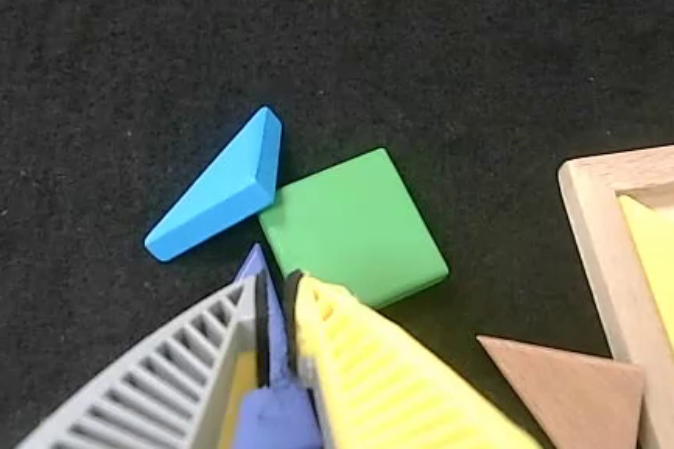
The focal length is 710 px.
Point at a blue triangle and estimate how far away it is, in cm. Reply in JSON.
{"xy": [217, 190], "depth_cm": 16.5}
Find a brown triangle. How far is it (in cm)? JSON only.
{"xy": [568, 404], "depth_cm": 15.6}
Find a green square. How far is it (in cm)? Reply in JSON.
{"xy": [355, 229], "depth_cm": 16.7}
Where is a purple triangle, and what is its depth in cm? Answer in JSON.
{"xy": [270, 424], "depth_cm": 14.9}
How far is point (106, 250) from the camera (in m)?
0.18
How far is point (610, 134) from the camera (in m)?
0.19
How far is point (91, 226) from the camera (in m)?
0.18
